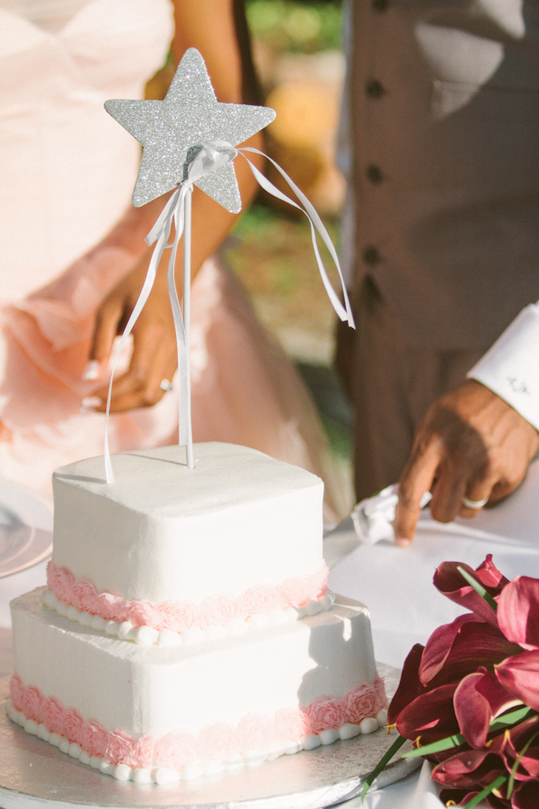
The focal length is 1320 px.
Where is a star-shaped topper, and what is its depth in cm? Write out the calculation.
Position in the image: (186, 134)
Edge pixels: (132, 197), (251, 105)
Size in pixels = √((251 − 132)² + (197 − 105)²) = 150 px
Physical size ≈ 11.9 cm
Distance = focal length × physical size ÷ size in pixels = 1320 × 11.9 ÷ 150 = 104.7 cm
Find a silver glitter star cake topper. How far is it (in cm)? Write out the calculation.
Position in the image: (201, 163)
Edge pixels: (190, 468), (198, 51)
Size in pixels = √((198 − 190)² + (468 − 51)²) = 417 px
Physical size ≈ 33.1 cm
Distance = focal length × physical size ÷ size in pixels = 1320 × 33.1 ÷ 417 = 104.8 cm
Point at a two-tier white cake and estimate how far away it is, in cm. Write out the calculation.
Position in the image: (190, 618)
Edge pixels: (15, 600), (371, 640)
Size in pixels = √((371 − 15)² + (640 − 600)²) = 358 px
Physical size ≈ 27.3 cm
Distance = focal length × physical size ÷ size in pixels = 1320 × 27.3 ÷ 358 = 100.7 cm
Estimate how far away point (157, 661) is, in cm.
95.6
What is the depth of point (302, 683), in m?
1.02
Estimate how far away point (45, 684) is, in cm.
104.7
